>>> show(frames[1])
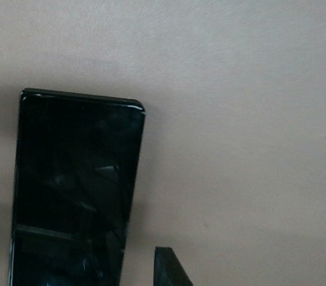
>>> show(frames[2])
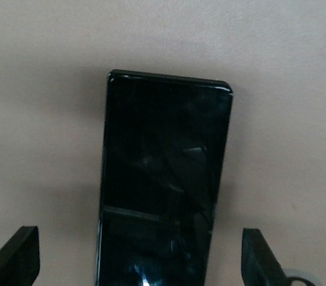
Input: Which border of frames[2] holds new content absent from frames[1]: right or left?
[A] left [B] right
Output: [A] left
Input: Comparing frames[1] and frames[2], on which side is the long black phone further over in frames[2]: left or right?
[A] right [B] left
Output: [A] right
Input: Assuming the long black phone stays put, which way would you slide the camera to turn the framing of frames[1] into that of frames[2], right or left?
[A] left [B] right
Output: [A] left
